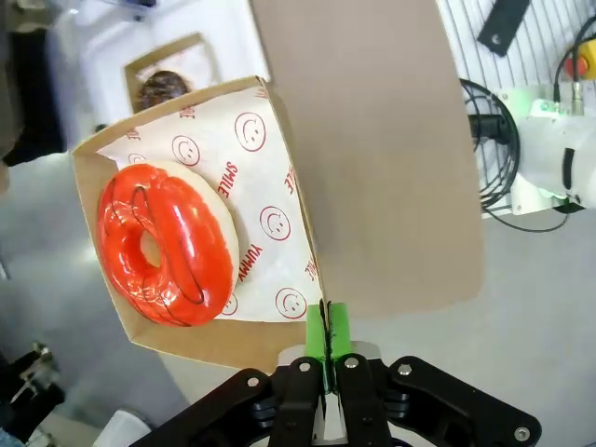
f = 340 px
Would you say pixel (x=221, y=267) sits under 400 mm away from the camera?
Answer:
yes
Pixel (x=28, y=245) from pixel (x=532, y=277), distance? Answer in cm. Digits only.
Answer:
310.0
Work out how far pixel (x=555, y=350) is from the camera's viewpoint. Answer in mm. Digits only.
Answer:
1262
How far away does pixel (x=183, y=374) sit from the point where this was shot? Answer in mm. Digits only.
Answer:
2035
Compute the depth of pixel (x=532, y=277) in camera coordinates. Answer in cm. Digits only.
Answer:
115.6
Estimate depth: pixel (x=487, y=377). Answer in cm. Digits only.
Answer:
138.2
